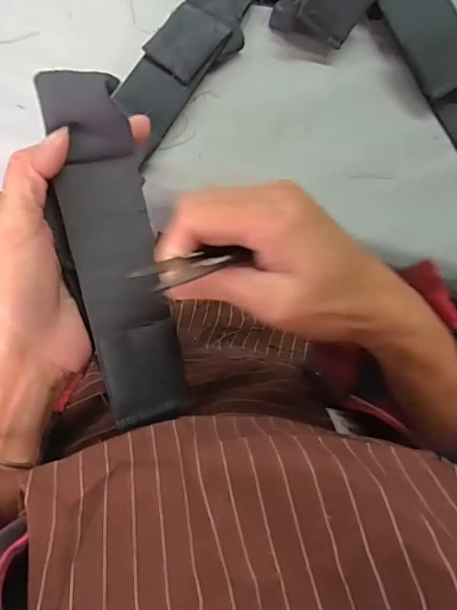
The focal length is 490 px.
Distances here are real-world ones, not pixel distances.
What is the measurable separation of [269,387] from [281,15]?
0.938ft

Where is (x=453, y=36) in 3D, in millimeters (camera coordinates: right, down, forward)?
(167, -200, 388)

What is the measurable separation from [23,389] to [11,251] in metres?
0.070

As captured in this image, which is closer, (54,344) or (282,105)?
(54,344)

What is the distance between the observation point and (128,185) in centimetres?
26.0

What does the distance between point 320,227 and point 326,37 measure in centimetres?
23.6

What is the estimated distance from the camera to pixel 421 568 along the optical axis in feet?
0.551

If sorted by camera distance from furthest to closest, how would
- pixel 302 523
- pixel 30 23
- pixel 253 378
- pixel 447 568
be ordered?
pixel 30 23
pixel 253 378
pixel 302 523
pixel 447 568

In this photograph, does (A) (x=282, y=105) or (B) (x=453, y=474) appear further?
(A) (x=282, y=105)

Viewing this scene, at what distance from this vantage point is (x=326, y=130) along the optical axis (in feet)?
1.307

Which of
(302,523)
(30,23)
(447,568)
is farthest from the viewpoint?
(30,23)

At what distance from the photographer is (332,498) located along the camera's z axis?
195mm

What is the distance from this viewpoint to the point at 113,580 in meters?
0.173

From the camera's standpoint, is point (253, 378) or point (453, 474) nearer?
point (453, 474)

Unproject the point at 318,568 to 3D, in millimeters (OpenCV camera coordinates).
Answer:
(33, 97, 182)

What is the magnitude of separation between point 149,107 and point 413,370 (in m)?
0.262

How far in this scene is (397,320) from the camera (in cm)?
24.0

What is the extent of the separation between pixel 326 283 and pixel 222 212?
0.056 meters

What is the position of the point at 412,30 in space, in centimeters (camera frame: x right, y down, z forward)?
(13.9, -20.9, 39.4)

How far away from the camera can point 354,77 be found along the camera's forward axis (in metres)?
0.400

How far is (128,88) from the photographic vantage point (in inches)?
14.41

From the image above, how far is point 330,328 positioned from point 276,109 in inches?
8.94

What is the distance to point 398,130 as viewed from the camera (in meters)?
0.405
